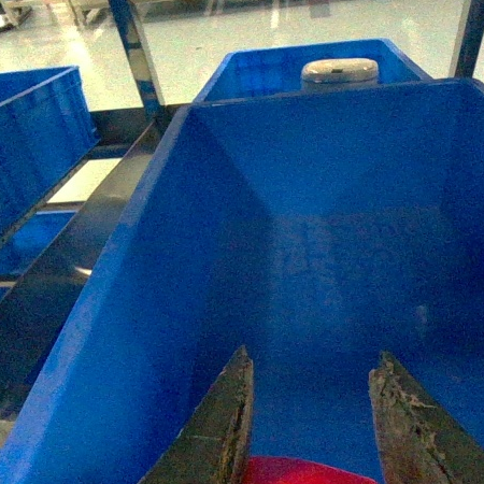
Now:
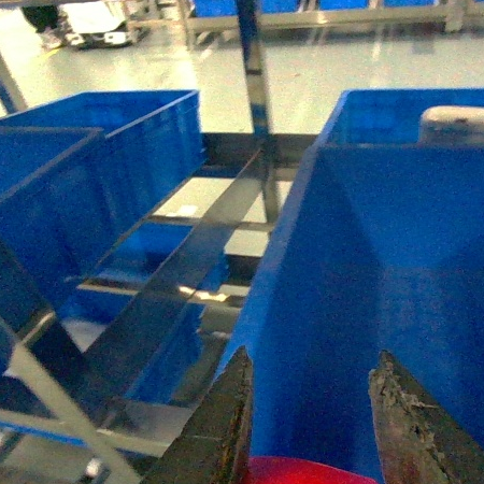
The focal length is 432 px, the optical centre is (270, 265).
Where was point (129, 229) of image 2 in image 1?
[20, 219]
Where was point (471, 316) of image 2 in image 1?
[358, 253]
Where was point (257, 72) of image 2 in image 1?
[137, 45]
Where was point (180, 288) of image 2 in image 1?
[74, 270]
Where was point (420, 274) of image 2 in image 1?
[310, 221]
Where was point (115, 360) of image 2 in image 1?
[3, 349]
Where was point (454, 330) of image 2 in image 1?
[342, 267]
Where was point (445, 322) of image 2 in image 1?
[334, 261]
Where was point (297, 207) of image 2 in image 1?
[162, 163]
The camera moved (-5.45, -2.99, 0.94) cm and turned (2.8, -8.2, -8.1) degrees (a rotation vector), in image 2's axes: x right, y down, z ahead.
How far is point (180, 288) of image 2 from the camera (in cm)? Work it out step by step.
In image 1: (74, 270)
Lens distortion: small
Corrected for the turn = (74, 270) rotated by (-2.8, 8.2, 8.1) degrees = (144, 268)
Parallax in x = 144 - 180 = -36 px
Pixels from centre = 144 - 270 = -126 px
Depth = (focal length × move right - pixels from centre × move ahead) / parallax = (432 × (-5.45) - (-126) × 0.94) / (-36) = (-2354.4 - (-118.44)) / (-36) = -2235.96 / (-36) = 62.1 cm
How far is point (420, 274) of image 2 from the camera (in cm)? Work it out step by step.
In image 1: (310, 221)
Lens distortion: small
Corrected for the turn = (310, 221) rotated by (-2.8, 8.2, 8.1) degrees = (378, 252)
Parallax in x = 378 - 420 = -42 px
Pixels from centre = 378 - 270 = 108 px
Depth = (focal length × move right - pixels from centre × move ahead) / parallax = (432 × (-5.45) - 108 × 0.94) / (-42) = (-2354.4 - 101.52) / (-42) = -2455.92 / (-42) = 58.5 cm
